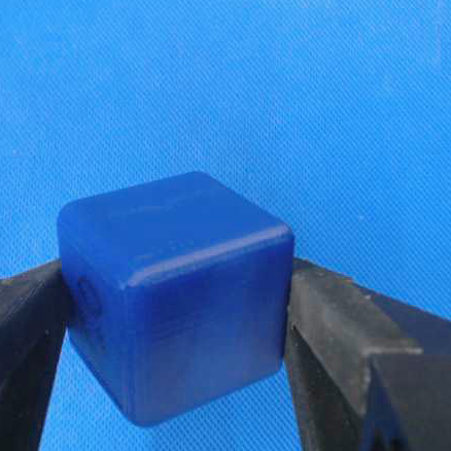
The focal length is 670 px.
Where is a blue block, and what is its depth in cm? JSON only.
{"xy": [175, 295], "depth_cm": 12.3}
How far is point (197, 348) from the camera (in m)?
0.13
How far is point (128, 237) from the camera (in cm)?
13.0
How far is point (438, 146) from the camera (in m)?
0.22
